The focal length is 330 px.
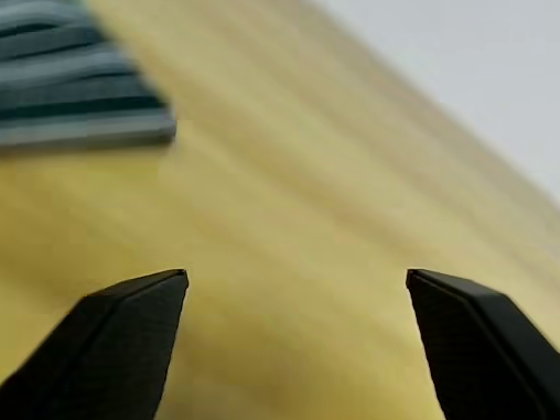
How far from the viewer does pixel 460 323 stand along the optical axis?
0.218ft

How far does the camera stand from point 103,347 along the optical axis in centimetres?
6.0

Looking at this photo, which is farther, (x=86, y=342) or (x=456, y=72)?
(x=456, y=72)

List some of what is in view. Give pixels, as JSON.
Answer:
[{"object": "shirt", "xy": [45, 94]}]

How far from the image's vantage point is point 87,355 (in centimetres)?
5.7

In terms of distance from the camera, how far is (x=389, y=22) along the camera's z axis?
0.60m

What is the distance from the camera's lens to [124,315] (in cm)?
6.8

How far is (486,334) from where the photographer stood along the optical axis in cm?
5.8

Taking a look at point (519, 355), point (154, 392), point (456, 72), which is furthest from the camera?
point (456, 72)

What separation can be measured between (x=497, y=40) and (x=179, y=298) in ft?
2.22

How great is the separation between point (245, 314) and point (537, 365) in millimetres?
112

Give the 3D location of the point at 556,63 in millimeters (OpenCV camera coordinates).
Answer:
(450, -238, 549)

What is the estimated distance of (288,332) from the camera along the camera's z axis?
0.15 m

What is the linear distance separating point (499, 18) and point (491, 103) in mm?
131

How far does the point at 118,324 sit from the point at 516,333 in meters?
0.07

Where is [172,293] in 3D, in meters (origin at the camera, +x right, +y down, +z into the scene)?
(-0.029, 0.023, 0.092)

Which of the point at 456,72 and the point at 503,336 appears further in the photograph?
the point at 456,72

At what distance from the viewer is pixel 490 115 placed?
0.62 meters
